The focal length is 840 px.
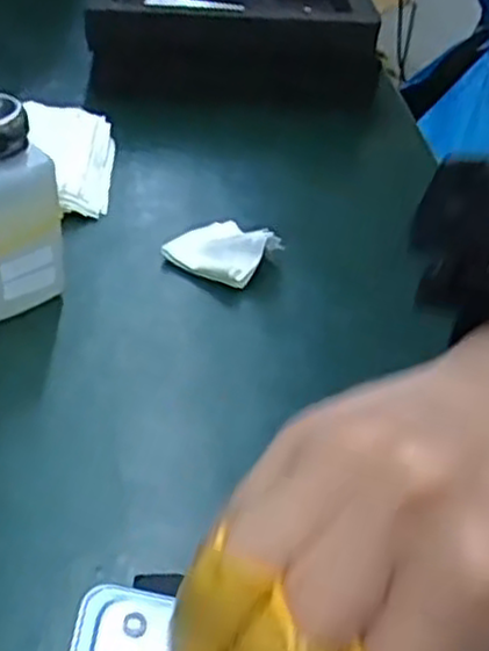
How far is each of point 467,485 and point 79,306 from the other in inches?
11.25

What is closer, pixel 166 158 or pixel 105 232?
pixel 105 232

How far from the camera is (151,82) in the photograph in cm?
61.2

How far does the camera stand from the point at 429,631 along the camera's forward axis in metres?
0.183

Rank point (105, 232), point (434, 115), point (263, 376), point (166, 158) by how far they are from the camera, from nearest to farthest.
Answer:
1. point (263, 376)
2. point (105, 232)
3. point (166, 158)
4. point (434, 115)

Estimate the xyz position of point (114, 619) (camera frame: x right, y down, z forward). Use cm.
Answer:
(-3.9, 8.7, 24.5)

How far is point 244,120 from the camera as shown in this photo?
2.004 ft

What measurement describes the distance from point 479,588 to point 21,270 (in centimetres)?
28.8

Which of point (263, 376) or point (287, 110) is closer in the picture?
point (263, 376)

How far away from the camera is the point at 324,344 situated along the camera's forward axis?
0.424 m

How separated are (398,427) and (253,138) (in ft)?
1.375

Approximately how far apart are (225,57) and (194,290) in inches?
9.43

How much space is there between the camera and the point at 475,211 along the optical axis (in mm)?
252

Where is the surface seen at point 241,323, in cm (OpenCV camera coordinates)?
(-0.2, -0.1, 43.9)

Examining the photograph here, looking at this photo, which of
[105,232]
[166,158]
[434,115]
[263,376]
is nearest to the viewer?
[263,376]

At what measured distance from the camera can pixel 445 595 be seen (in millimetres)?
181

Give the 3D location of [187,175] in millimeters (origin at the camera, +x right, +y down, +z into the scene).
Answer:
(-38, -99, 554)

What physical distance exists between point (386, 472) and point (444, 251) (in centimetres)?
9.5

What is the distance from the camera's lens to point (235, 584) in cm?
19.2

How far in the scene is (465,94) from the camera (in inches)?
35.45

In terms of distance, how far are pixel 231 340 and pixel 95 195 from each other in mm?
143

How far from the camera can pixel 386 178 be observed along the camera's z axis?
560mm
